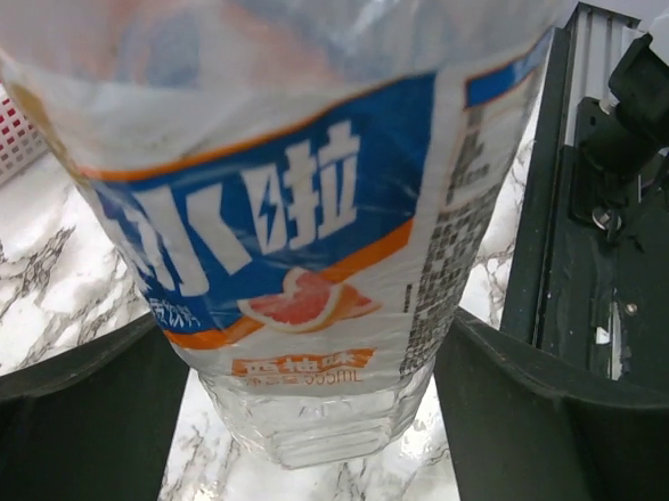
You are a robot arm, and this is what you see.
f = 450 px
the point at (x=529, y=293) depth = 419 millimeters
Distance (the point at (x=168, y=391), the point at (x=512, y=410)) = 90 millimeters
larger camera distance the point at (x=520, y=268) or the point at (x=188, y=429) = The point at (x=520, y=268)
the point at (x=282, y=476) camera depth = 309 millimeters
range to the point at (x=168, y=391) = 124 millimeters
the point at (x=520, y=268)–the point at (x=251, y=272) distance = 414 millimeters
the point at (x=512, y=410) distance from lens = 81 millimeters
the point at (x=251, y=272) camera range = 64 millimeters
